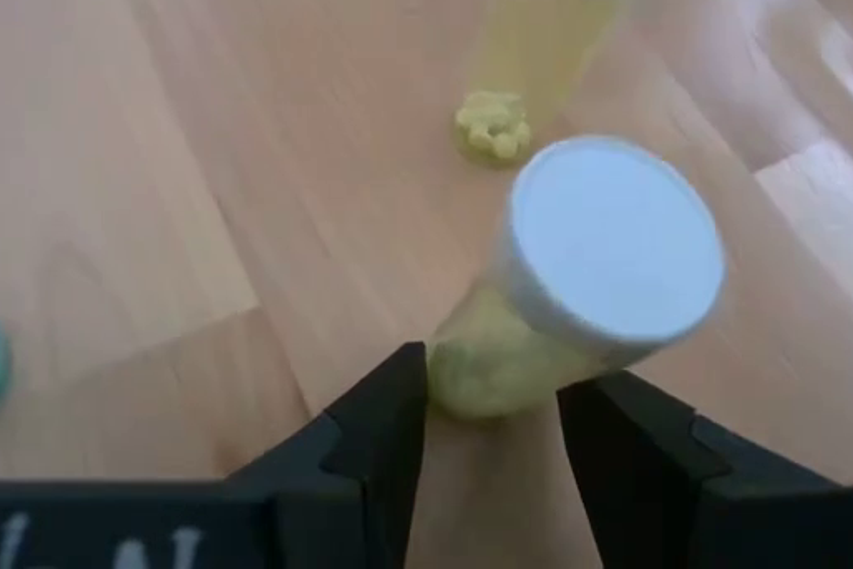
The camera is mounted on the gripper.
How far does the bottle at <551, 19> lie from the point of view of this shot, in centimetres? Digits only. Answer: 10
